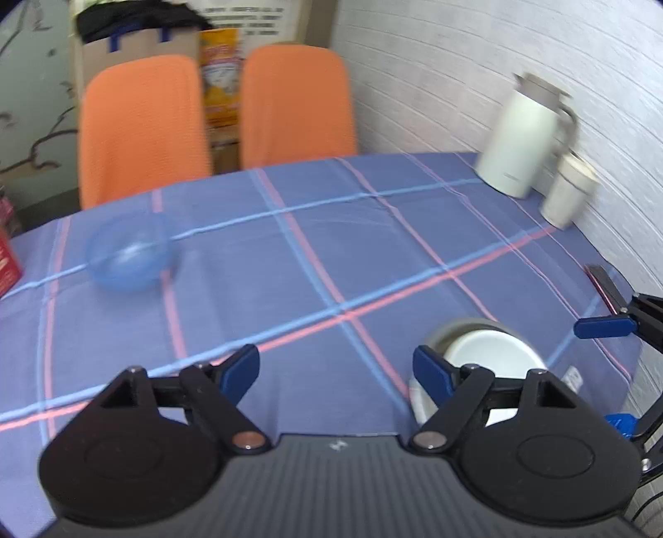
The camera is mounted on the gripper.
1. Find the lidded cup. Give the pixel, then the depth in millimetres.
(568,195), 451 millimeters
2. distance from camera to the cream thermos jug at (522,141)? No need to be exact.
465 millimeters
